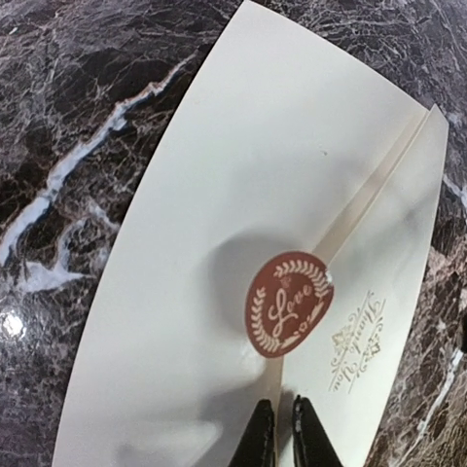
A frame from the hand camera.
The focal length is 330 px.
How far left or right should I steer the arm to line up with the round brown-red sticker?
0.001 m right
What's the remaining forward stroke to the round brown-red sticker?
0.012 m
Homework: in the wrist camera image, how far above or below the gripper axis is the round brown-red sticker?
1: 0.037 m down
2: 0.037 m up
2
